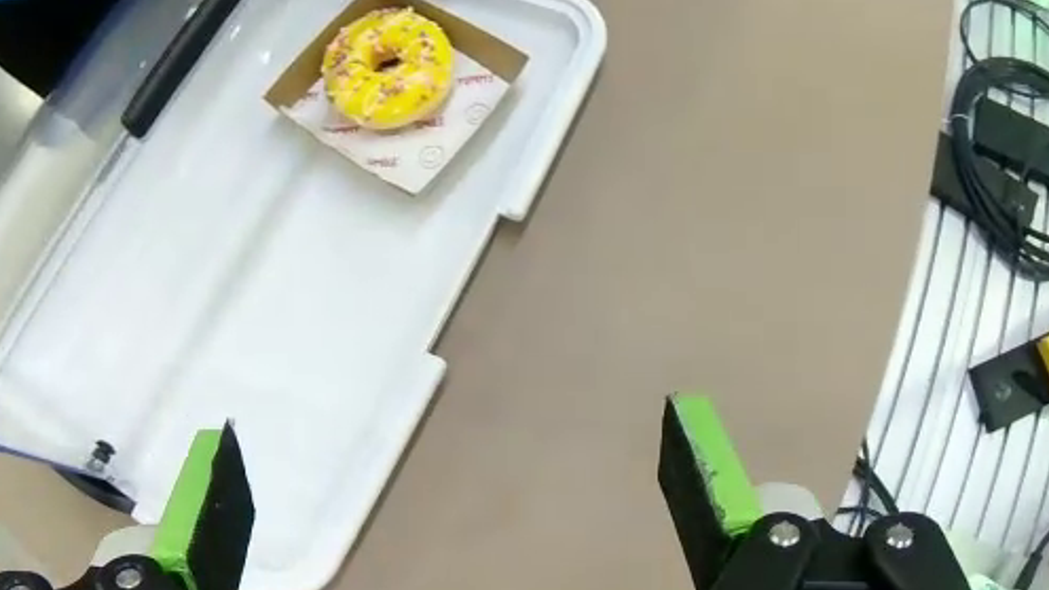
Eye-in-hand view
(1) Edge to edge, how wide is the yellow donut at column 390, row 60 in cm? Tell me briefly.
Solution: That'd be about 9.1 cm.
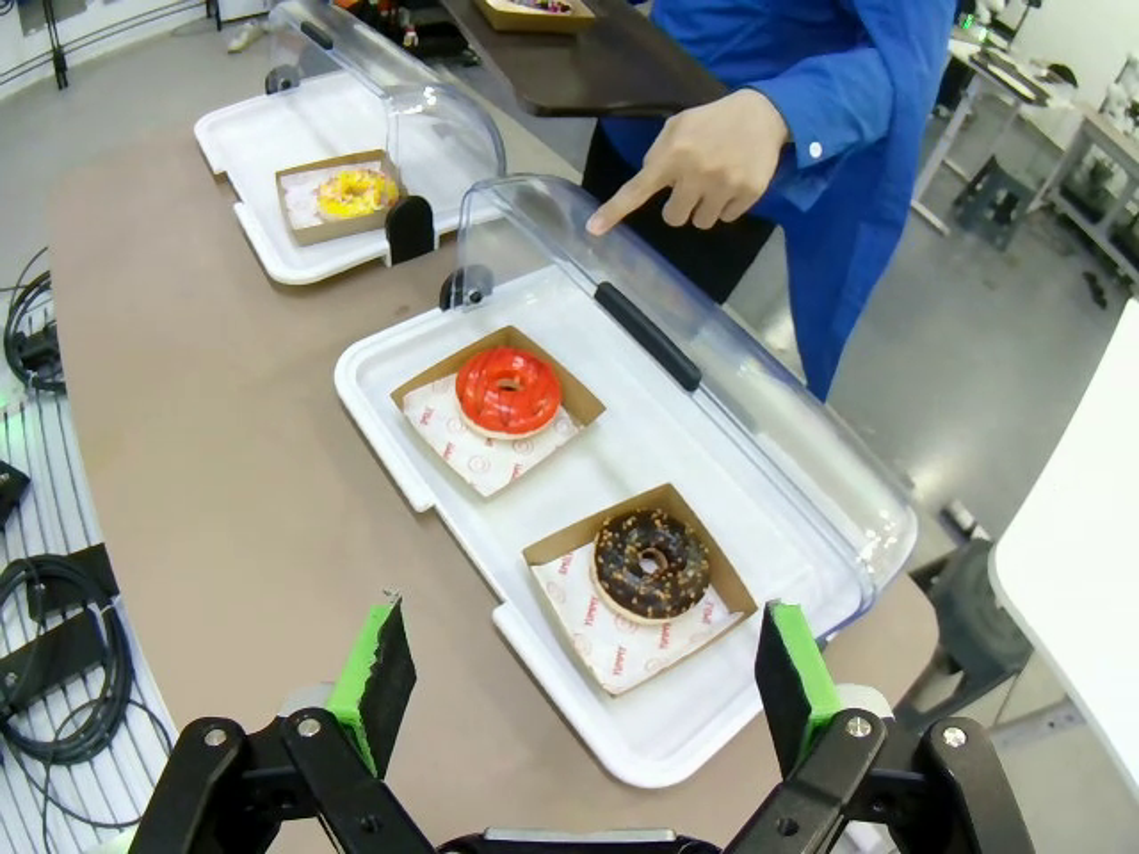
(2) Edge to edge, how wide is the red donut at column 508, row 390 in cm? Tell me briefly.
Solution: That'd be about 9.0 cm.
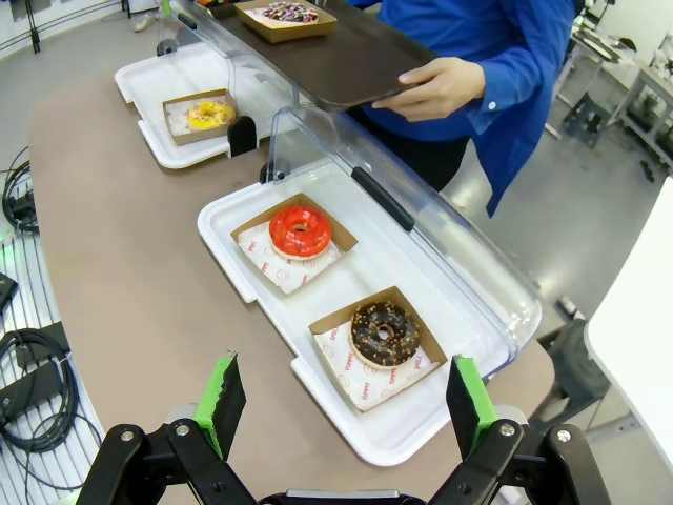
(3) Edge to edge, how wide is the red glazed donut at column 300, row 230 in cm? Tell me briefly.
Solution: That'd be about 8.9 cm.
